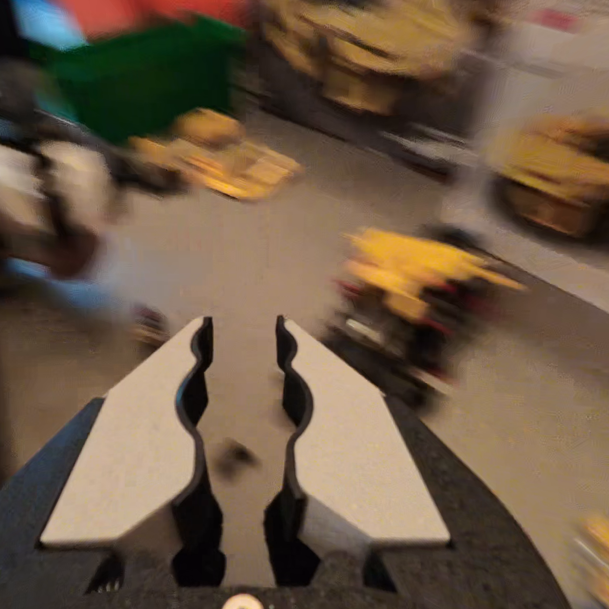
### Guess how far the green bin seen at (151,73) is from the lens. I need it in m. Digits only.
0.553

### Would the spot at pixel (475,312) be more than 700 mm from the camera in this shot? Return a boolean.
False

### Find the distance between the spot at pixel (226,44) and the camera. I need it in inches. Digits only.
23.4

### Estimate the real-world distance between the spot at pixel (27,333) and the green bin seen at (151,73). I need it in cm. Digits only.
42.3

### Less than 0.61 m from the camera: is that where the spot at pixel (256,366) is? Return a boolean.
True

